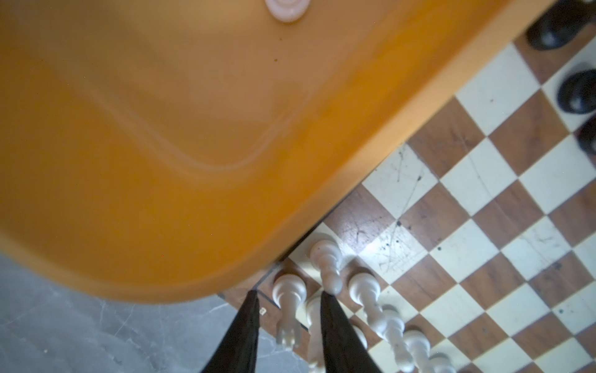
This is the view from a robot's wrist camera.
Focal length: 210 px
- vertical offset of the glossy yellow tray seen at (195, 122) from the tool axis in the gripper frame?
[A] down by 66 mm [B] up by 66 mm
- B
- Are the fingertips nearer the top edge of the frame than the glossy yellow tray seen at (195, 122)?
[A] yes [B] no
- B
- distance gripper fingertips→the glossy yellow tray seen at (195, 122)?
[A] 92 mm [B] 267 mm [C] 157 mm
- A
